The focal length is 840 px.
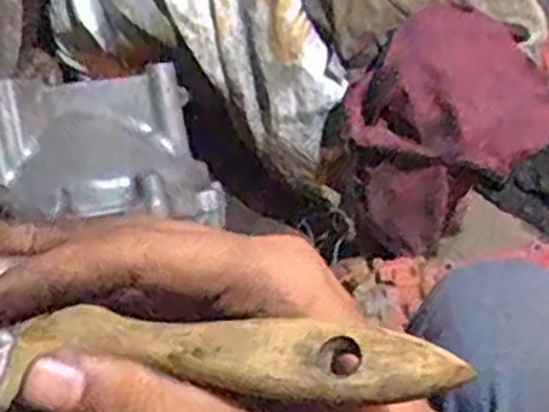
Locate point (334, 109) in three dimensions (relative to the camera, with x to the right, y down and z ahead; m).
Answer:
(0.068, -0.106, 0.956)

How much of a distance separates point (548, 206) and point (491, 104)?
26.0 cm

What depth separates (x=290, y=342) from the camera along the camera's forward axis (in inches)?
8.54

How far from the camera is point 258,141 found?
1.028 m

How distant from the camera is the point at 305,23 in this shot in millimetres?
968

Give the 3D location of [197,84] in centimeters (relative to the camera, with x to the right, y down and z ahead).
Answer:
(-9.2, -14.3, 103.3)

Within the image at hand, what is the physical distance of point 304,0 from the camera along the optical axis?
97.0 cm

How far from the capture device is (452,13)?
94.7cm

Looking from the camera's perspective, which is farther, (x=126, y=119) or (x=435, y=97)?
(x=435, y=97)

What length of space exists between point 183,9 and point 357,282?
37.6cm

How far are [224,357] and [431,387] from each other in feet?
0.180

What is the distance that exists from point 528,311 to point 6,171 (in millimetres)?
440

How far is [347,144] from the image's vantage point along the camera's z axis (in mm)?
953

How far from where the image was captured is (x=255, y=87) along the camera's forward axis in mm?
992

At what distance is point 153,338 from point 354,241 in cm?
81.6

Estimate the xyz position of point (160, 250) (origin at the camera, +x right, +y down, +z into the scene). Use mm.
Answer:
(-32, 13, 234)

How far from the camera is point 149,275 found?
0.230 meters

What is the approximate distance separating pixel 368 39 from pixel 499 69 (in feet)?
0.482

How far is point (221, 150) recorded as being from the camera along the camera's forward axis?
42.01 inches
